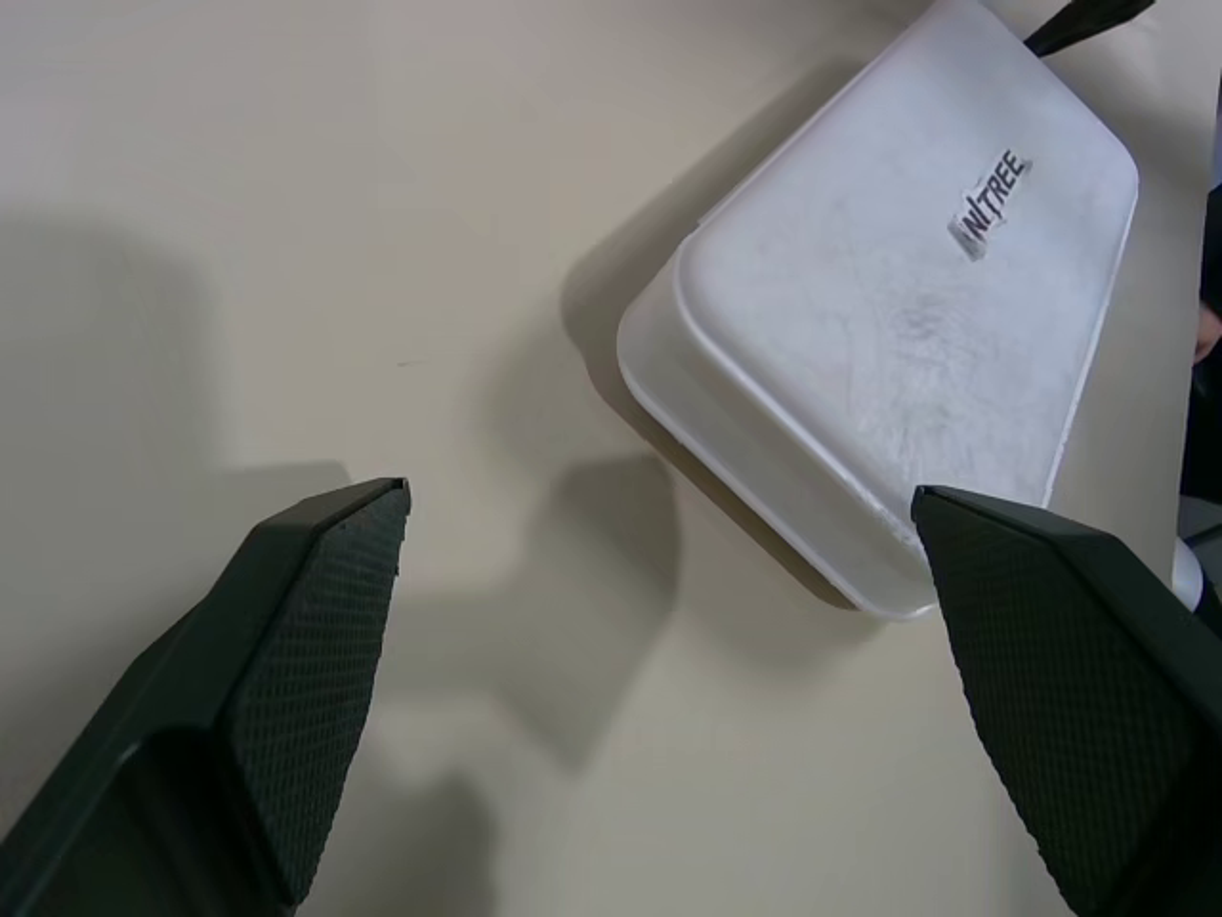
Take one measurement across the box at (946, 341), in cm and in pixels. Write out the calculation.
Real size ≈ 8.0 cm
Opposite edges: (766, 161), (1060, 455)
Apparent size = √((1060 - 766)² + (455 - 161)²) = 416 px
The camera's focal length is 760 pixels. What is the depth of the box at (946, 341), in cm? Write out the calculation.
Distance = focal length · real size / apparent size = 760 · 8.0 / 416 = 14.6 cm
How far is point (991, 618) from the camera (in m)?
0.083
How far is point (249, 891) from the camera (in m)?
0.064
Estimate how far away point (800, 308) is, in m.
0.129
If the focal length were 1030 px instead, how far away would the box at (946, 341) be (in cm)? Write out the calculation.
Distance = focal length · real size / apparent size = 1030 · 8.0 / 416 = 19.8 cm
